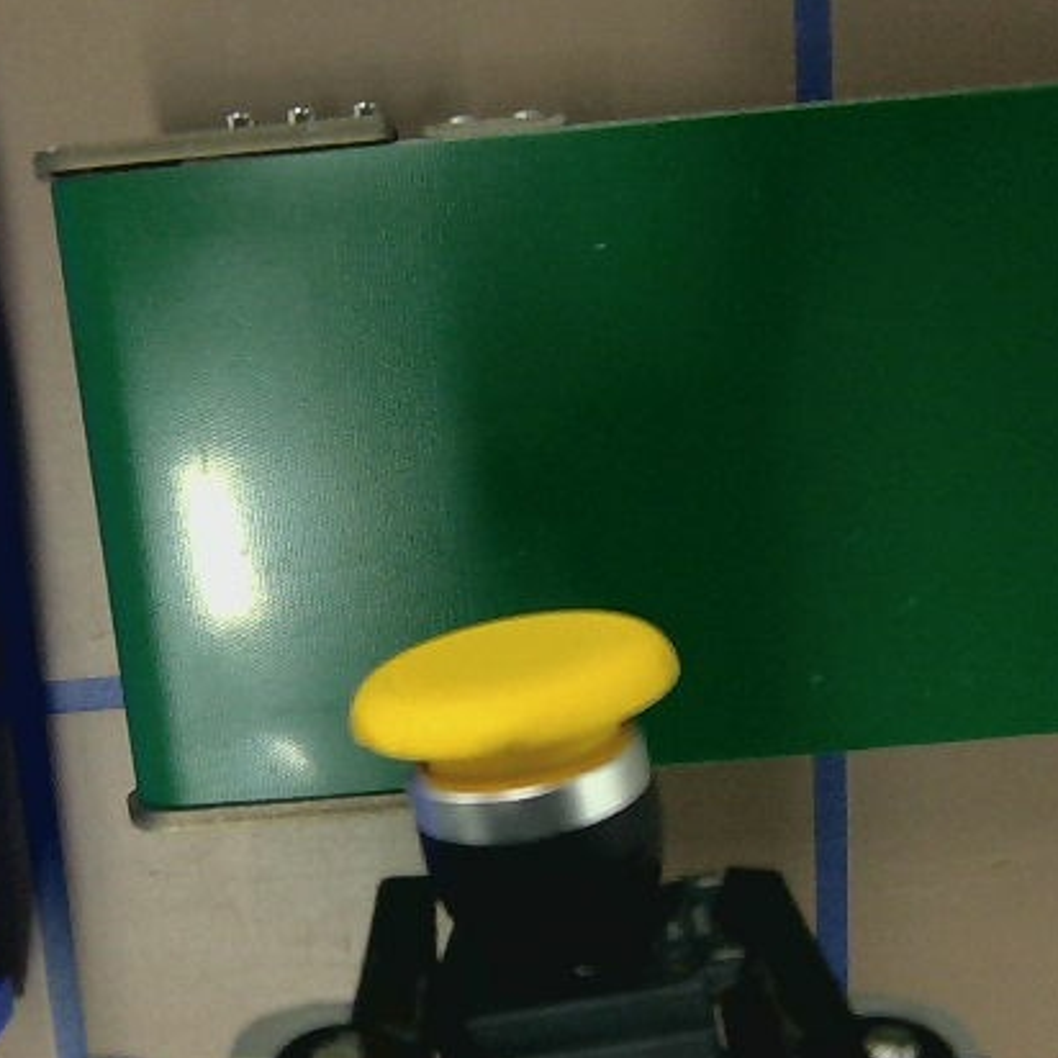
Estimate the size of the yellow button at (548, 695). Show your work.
Actual size ≈ 4.4 cm
Edges: (355, 731), (676, 673)
Size in the image = √((676 − 355)² + (731 − 673)²) = 326 px
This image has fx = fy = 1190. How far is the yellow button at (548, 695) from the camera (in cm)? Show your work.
Depth = focal length × actual size ÷ size in the image = 1190 × 4.4 ÷ 326 = 16.1 cm
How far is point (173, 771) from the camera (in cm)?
28.4
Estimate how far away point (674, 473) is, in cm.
27.4
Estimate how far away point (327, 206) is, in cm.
26.3
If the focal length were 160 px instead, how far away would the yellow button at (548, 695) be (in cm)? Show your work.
Depth = focal length × actual size ÷ size in the image = 160 × 4.4 ÷ 326 = 2.2 cm
